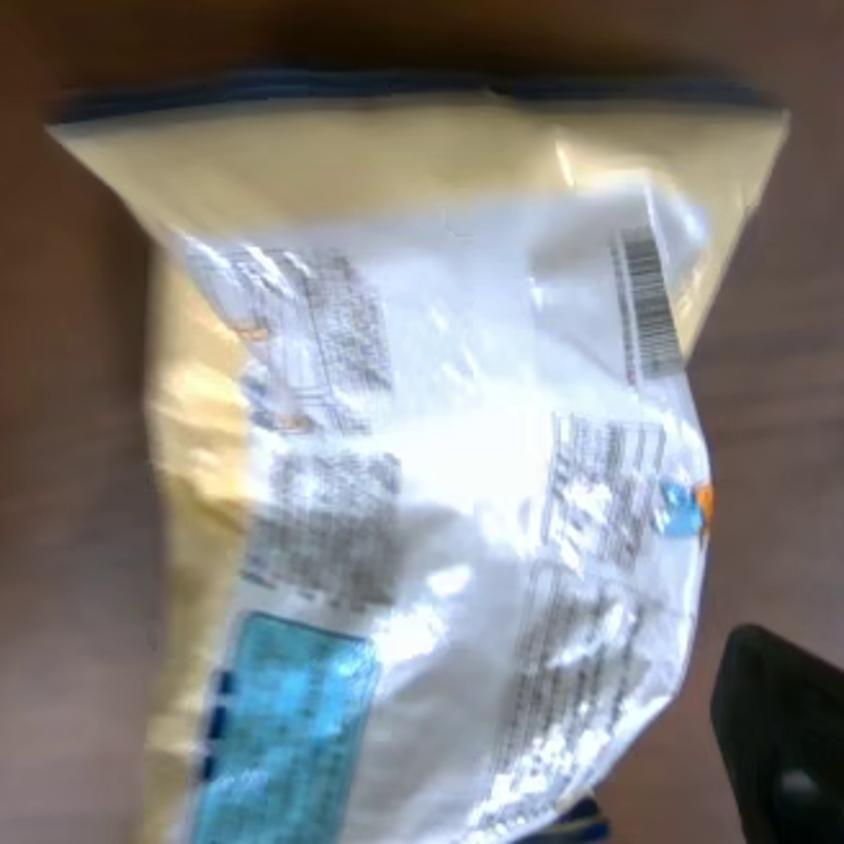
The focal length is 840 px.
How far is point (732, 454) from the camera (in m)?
0.20
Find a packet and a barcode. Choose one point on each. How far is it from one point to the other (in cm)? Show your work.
Packet: at (449, 238), depth ~ 15.3 cm
Barcode: at (654, 364), depth ~ 15.8 cm
Gap in the image plane ~ 4.6 cm
Depth gap = 15.8 - 15.3 = 0.5 cm
Total distance = sqrt(gap in the image plane**2 + depth gap**2) = sqrt(4.6**2 + 0.5**2) = 4.6 cm
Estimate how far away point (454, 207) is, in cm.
15.1
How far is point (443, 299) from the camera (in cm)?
15.8
